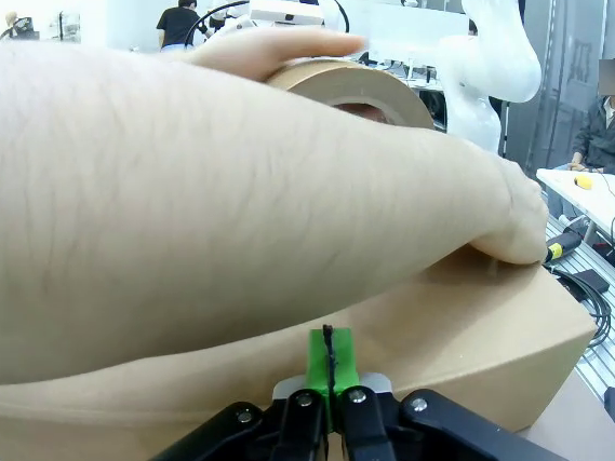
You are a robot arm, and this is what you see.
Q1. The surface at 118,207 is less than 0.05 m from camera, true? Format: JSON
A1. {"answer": false}

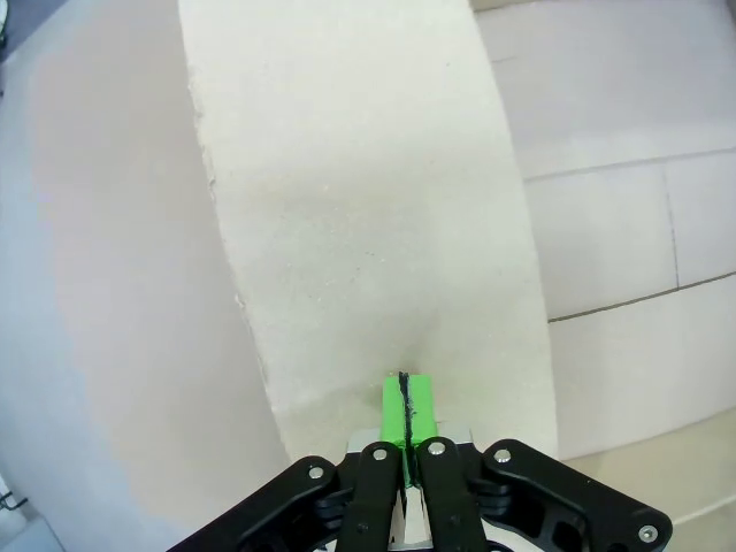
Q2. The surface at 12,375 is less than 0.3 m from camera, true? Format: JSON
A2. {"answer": false}

